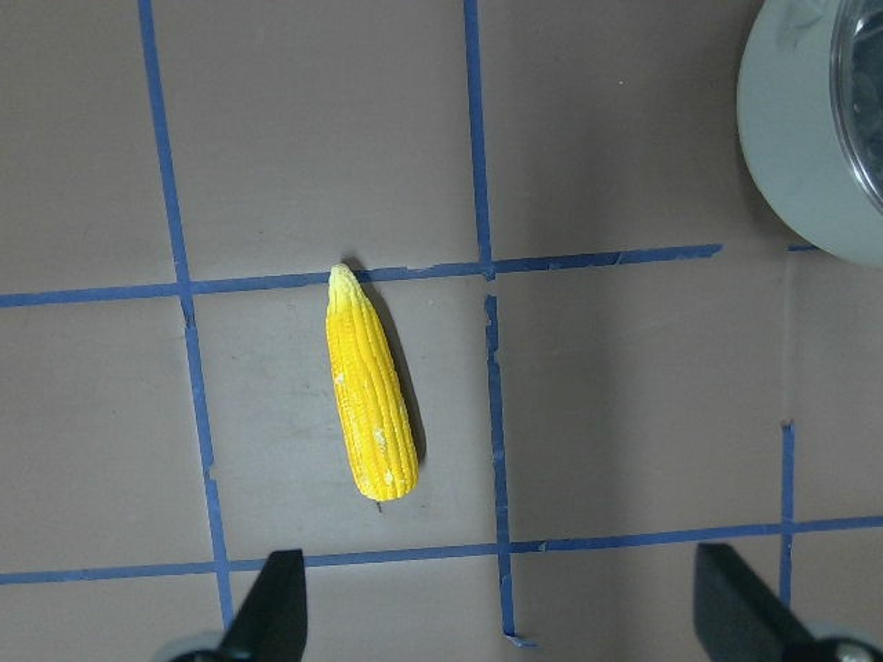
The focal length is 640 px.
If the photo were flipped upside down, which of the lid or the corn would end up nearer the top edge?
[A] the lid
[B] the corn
B
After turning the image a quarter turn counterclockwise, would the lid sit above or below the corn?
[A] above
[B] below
A
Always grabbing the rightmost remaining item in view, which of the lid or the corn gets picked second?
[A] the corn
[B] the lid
A
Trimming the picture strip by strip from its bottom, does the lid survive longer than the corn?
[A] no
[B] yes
B
